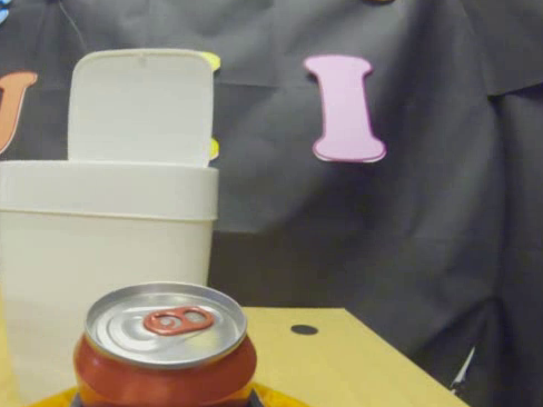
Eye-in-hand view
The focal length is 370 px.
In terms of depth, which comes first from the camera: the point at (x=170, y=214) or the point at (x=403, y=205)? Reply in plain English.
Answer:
The point at (x=170, y=214), by the look of it.
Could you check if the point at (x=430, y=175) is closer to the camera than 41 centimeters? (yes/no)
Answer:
no
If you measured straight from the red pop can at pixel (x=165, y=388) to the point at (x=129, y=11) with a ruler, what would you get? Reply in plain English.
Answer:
That's roughly 100.4 centimeters.
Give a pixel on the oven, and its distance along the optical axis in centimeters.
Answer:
This image doesn't seem to have an oven in it.
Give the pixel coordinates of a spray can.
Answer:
I don't see any spray can in this image.
